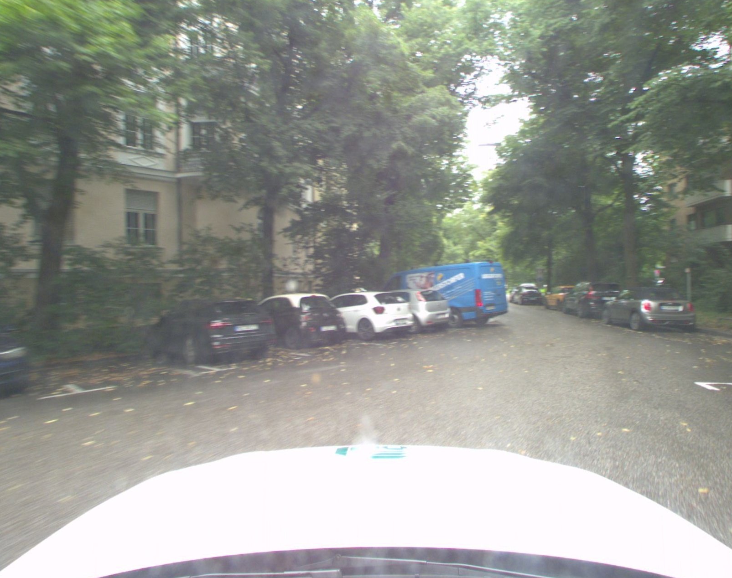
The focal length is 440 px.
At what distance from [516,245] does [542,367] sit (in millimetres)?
33816

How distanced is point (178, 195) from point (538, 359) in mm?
16496

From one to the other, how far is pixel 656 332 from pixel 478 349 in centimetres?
711

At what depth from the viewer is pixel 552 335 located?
13.0 meters

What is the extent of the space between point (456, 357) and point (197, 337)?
540cm

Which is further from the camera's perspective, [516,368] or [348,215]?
[348,215]

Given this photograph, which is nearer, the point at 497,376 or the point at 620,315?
the point at 497,376

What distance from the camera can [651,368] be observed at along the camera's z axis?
26.2 feet

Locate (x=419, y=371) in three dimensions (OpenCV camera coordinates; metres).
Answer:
(0.93, 1.42, 7.82)

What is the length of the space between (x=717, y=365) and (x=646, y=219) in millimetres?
28902

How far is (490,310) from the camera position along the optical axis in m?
15.4

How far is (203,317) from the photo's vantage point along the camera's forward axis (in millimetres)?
9524

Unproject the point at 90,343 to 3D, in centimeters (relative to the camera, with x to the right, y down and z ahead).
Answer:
(-729, 143, 1173)

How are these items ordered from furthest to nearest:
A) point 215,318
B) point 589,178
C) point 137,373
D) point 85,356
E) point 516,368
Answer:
point 589,178
point 85,356
point 215,318
point 137,373
point 516,368

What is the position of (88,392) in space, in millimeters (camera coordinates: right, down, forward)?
(-4314, 1583, 6893)

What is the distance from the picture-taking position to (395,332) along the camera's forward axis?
14.1 m

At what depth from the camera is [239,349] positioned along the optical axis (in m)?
9.46

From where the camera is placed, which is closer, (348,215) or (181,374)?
(181,374)

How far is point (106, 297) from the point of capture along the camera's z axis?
11662 mm

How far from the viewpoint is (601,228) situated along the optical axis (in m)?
33.3

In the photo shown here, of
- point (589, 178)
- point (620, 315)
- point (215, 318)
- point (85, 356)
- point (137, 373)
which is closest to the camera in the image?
point (137, 373)

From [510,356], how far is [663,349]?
12.8ft

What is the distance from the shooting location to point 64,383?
7954 mm
